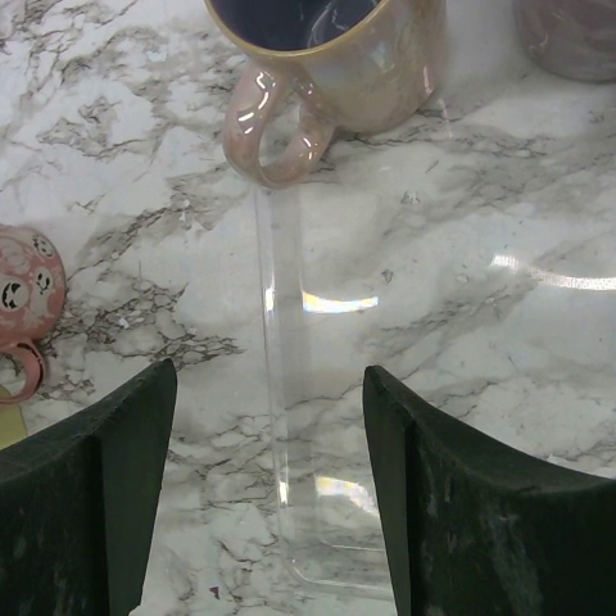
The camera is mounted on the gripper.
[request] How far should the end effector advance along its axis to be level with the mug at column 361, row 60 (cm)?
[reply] 11.4 centimeters.
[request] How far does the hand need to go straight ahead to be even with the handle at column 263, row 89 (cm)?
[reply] 11.6 centimeters.
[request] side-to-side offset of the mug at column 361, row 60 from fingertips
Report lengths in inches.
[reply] Right by 1.4 inches.
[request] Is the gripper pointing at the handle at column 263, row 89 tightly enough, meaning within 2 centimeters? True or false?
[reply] False.
